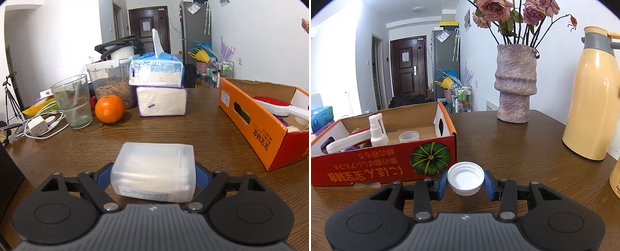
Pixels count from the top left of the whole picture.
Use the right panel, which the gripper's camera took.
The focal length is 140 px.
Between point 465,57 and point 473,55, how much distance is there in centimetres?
55.2

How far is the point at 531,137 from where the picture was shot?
34.2 centimetres

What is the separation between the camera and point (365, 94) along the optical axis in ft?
7.560

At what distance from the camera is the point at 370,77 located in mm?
2489

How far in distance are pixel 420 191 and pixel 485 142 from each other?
0.257m

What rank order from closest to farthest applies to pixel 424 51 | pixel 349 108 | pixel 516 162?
pixel 516 162 → pixel 349 108 → pixel 424 51

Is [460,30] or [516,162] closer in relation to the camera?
[516,162]

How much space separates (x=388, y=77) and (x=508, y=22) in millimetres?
4440

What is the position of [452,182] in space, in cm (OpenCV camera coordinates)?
(-1.2, 3.7, 12.1)

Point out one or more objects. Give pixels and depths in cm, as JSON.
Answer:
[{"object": "white cap", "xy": [465, 178], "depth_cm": 12.6}, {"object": "cardboard box", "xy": [384, 170], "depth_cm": 18.8}]

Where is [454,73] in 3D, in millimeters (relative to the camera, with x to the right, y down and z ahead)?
(-209, -1139, 2319)

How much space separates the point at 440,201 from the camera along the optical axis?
0.178 metres

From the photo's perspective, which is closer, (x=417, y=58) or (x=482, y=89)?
(x=482, y=89)

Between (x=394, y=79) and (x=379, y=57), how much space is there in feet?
3.423

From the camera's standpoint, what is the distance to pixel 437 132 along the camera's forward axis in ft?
1.149

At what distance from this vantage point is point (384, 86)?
10.808 ft

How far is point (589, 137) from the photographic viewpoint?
9.12 inches

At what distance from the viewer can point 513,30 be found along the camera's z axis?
0.301m
